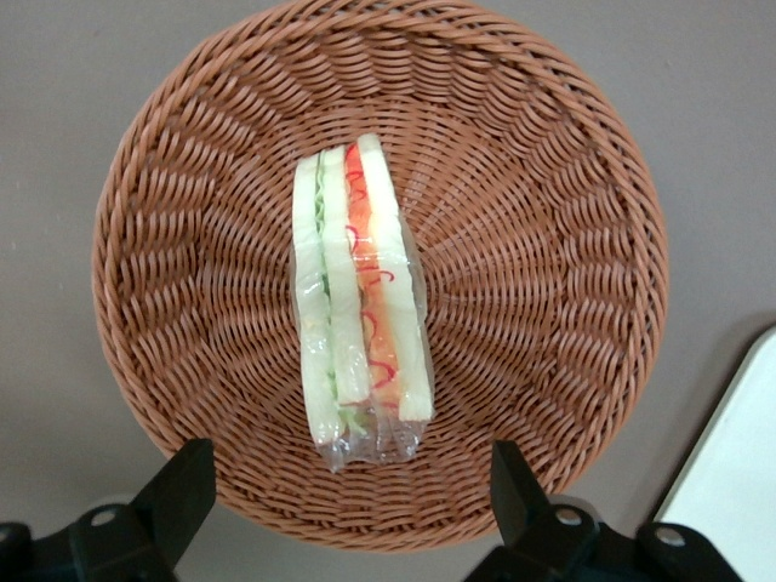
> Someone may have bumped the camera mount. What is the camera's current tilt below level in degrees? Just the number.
78
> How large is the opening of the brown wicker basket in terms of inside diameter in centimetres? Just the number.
27.6
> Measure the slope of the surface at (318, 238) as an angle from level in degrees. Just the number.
43
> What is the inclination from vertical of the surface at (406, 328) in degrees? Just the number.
47
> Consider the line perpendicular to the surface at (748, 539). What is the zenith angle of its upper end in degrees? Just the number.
0
